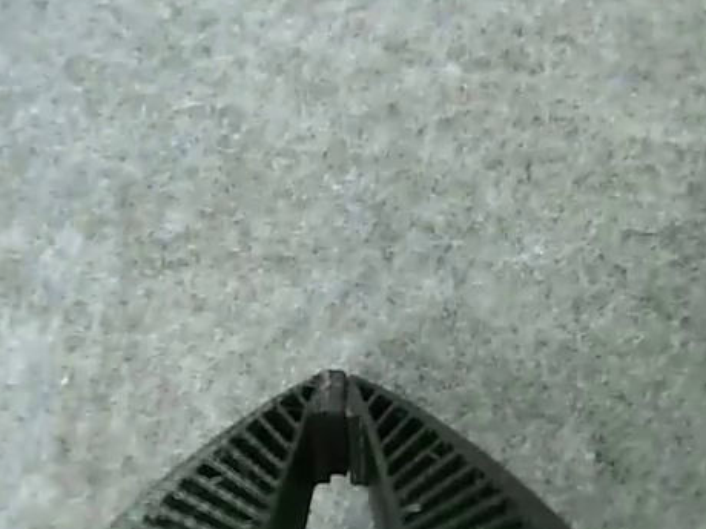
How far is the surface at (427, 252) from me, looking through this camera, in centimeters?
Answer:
approximately 14 centimeters
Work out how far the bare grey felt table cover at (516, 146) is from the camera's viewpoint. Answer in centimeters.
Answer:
approximately 14 centimeters
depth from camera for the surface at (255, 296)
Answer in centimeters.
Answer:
approximately 14 centimeters
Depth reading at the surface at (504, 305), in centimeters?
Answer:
approximately 13 centimeters
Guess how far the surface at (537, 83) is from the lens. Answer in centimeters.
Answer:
approximately 14 centimeters
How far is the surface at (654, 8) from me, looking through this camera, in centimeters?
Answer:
approximately 14 centimeters
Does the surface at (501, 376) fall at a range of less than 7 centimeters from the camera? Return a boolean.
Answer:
false
